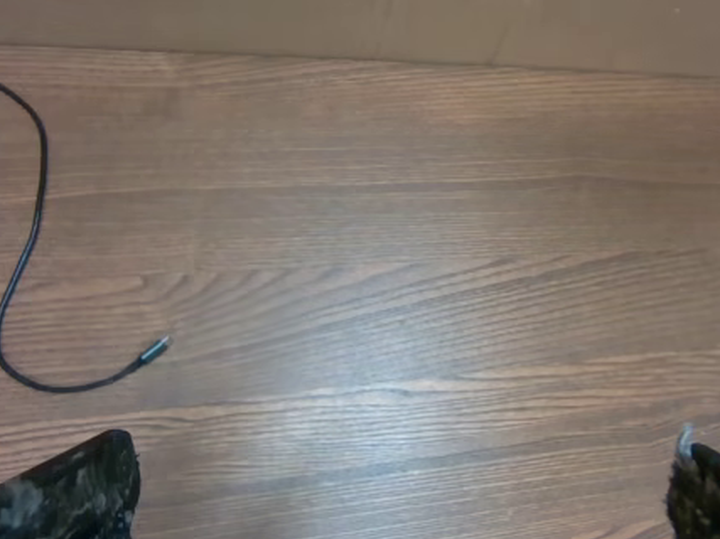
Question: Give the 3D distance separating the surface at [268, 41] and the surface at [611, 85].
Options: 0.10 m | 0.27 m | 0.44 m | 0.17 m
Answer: 0.44 m

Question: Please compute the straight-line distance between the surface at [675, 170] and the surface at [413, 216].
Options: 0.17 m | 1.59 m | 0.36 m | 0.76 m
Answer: 0.36 m

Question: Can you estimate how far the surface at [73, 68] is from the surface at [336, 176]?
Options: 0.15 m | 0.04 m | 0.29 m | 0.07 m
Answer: 0.29 m

